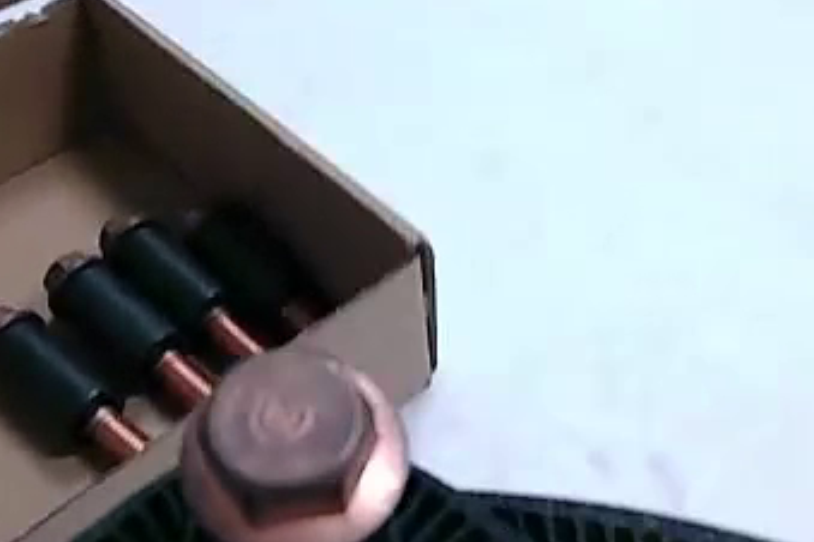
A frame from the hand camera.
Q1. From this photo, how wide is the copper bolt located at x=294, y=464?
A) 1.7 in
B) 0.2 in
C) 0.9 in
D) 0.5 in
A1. C

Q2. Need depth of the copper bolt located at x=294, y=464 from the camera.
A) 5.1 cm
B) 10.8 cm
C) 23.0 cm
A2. B

